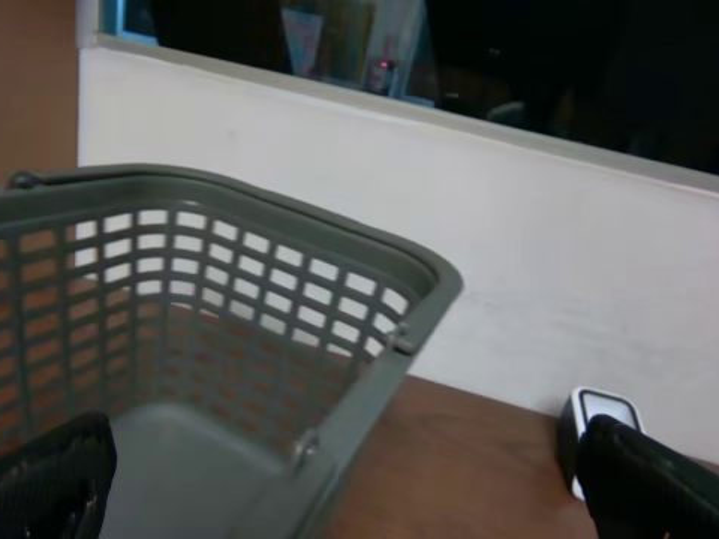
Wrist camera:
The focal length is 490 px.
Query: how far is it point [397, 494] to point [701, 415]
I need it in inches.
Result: 18
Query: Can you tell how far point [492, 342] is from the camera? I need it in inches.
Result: 27
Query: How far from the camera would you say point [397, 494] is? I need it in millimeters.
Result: 509
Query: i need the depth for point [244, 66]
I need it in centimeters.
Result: 66
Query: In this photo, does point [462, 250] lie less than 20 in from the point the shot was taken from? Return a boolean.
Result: False
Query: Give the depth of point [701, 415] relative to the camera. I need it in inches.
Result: 26
